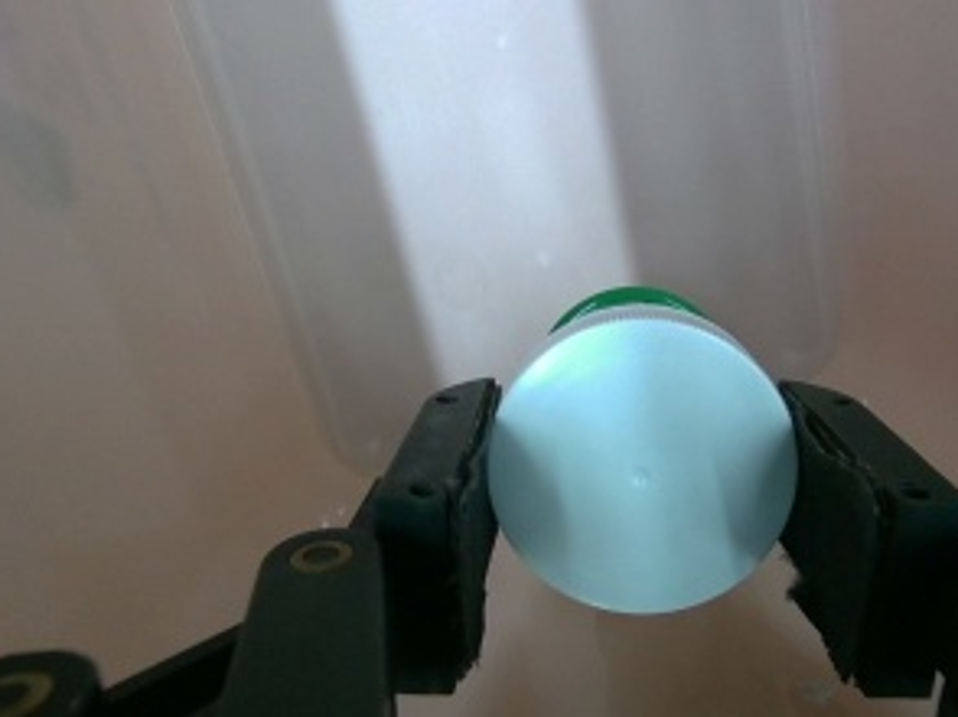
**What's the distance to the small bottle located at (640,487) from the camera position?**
9.0 centimetres.

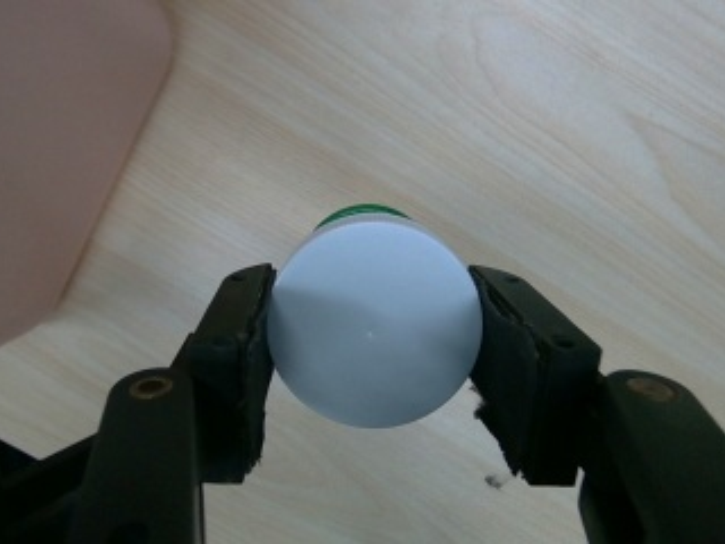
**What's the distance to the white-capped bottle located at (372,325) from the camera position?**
8.9 centimetres.

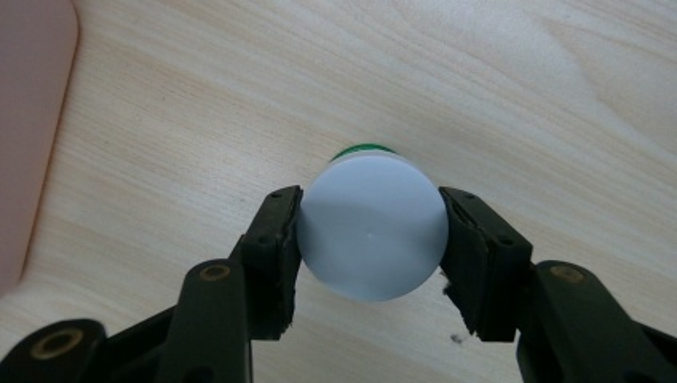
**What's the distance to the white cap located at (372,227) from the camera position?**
8.8 centimetres.

